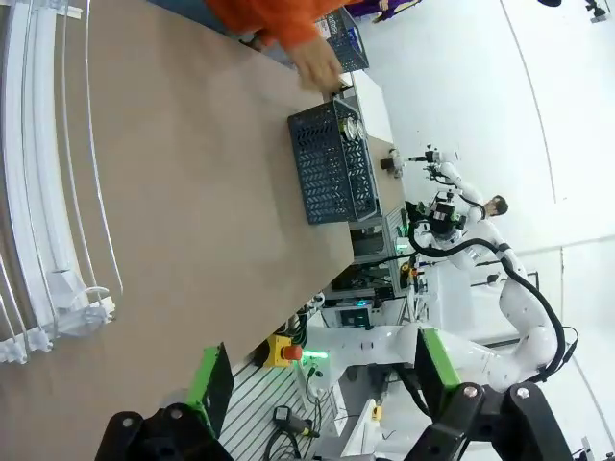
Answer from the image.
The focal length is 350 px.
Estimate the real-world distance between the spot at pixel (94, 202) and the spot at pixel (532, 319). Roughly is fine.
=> 0.94m
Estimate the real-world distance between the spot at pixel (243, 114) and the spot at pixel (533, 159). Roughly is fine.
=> 3.94m
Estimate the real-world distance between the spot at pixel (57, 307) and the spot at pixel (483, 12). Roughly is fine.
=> 4.99m
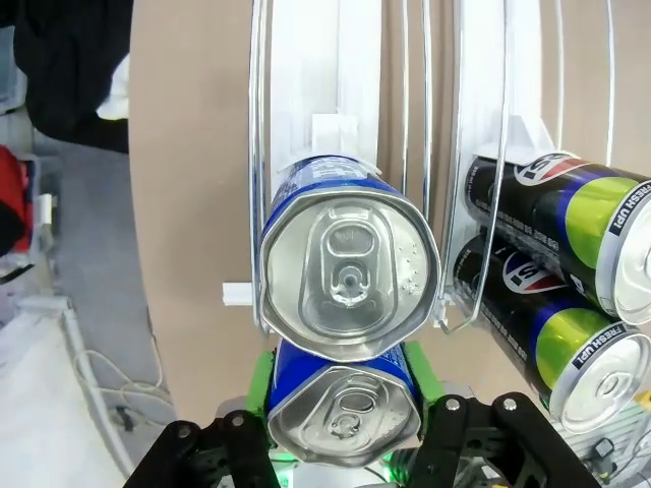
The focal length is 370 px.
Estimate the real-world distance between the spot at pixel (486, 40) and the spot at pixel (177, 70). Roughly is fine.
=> 0.20m
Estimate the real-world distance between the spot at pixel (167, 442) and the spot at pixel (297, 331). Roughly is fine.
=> 0.05m
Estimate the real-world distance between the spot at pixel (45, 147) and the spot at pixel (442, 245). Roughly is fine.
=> 1.43m
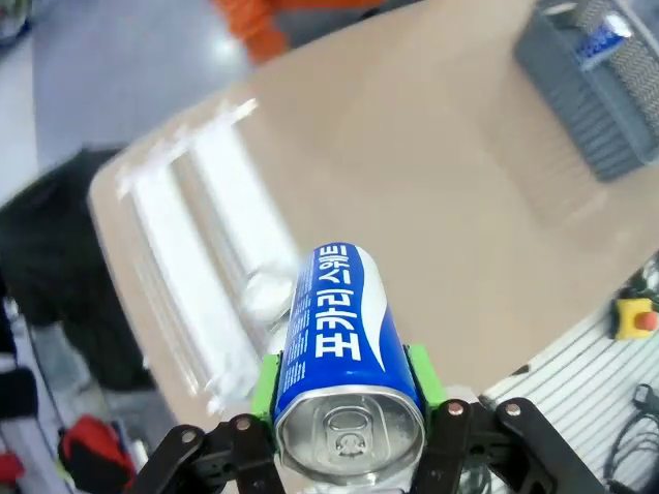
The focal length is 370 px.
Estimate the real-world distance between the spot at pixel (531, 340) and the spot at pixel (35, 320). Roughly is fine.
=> 1.28m
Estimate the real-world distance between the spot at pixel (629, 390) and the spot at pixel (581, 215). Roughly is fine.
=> 0.42m
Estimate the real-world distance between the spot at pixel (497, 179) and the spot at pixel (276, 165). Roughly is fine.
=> 0.32m
